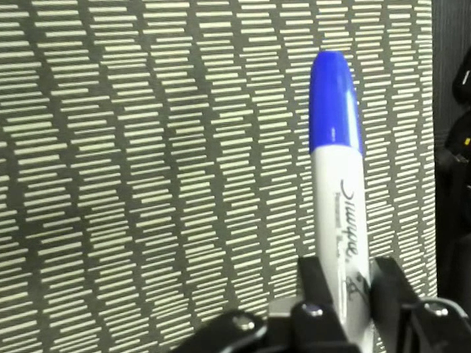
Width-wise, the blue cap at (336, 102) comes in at 1.9cm.
